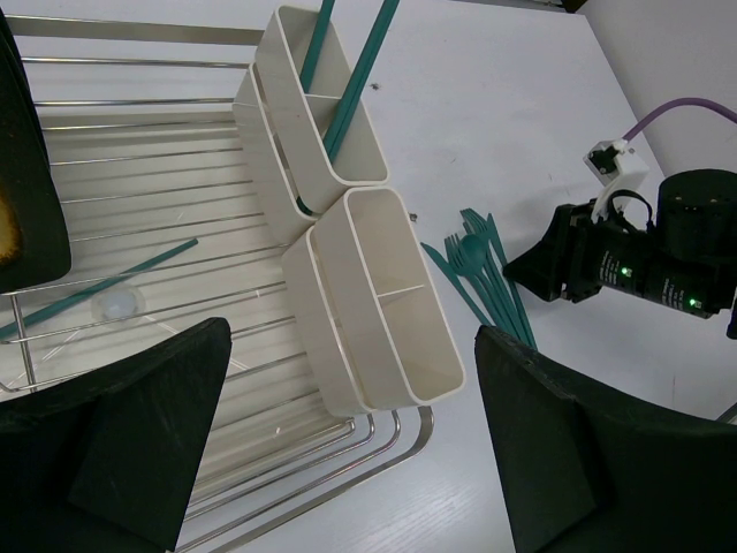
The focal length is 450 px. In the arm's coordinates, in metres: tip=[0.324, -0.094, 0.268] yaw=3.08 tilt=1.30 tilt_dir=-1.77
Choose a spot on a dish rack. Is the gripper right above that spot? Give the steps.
Dish rack: pixel (152, 177)
Where the gripper would land: (231, 405)
Gap right in the image ≈ -0.087 m
Gap up in the image ≈ 0.178 m
Image right, in the arm's axes = (cos(yaw), sin(yaw)) = (cos(3.08), sin(3.08)) = (-0.998, 0.062)
Image up, in the arm's axes = (-sin(yaw), cos(yaw)) = (-0.062, -0.998)
Move = gap right × image right + gap up × image up = -0.087 × (-0.998, 0.062) + 0.178 × (-0.062, -0.998) = (0.076, -0.183) m
New position = tip + move = (0.324, -0.094) + (0.076, -0.183) = (0.400, -0.277) m
Distance to move = √(0.076² + (-0.183)²) = 0.198 m
Lined up (within 0.02 m)? 0.198 ≥ 0.02, so no
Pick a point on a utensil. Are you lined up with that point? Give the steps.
Utensil: pixel (435, 256)
Where the gripper would land: (231, 405)
Gap right in the image ≈ 0.203 m
Gap up in the image ≈ 0.174 m
Image right, in the arm's axes = (cos(yaw), sin(yaw)) = (cos(3.08), sin(3.08)) = (-0.998, 0.062)
Image up, in the arm's axes = (-sin(yaw), cos(yaw)) = (-0.062, -0.998)
Move = gap right × image right + gap up × image up = 0.203 × (-0.998, 0.062) + 0.174 × (-0.062, -0.998) = (-0.213, -0.161) m
New position = tip + move = (0.324, -0.094) + (-0.213, -0.161) = (0.111, -0.255) m
Distance to move = √((-0.213)² + (-0.161)²) = 0.267 m
Lined up (within 0.02 m)? 0.267 ≥ 0.02, so no
